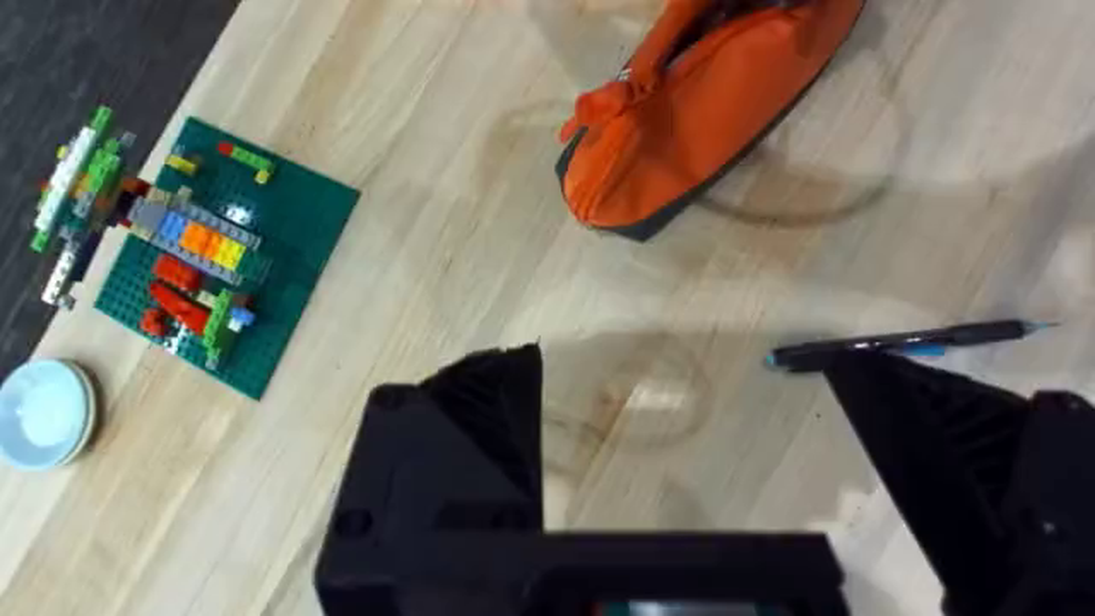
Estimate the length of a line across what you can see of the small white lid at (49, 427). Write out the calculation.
True size ≈ 7.8 cm
Endpoints: (49, 358), (49, 467)
Size in the image = 467 - 358 = 109 px
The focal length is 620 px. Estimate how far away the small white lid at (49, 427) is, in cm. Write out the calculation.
Distance from the camera = focal length * true size / size in the image = 620 * 7.8 / 109 = 44.4 cm
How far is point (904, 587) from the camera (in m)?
0.336
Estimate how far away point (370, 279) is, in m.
0.426
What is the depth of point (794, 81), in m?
0.334
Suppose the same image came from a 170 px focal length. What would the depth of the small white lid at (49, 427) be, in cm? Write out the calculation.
Distance from the camera = focal length * true size / size in the image = 170 * 7.8 / 109 = 12.2 cm
